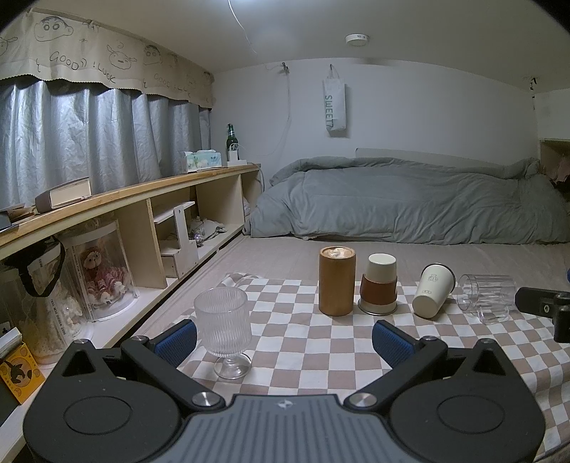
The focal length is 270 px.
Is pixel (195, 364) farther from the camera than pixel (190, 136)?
Nope.
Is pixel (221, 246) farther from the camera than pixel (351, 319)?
Yep.
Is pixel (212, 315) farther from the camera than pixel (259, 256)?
Nope.
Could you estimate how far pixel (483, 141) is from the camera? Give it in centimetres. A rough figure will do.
119 centimetres.
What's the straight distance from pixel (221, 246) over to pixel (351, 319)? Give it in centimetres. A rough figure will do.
73 centimetres.
